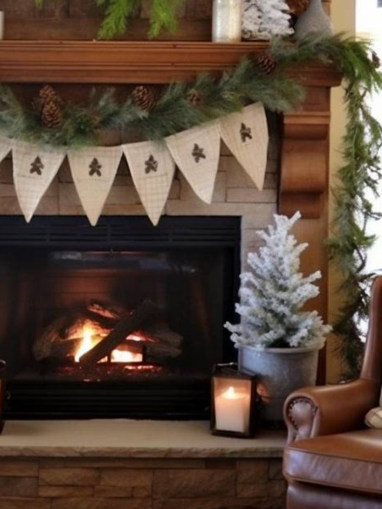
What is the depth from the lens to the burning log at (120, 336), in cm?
470.3
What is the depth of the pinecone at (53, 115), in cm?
429.3
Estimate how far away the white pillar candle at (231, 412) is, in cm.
427.7
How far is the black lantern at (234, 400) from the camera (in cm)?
427.7
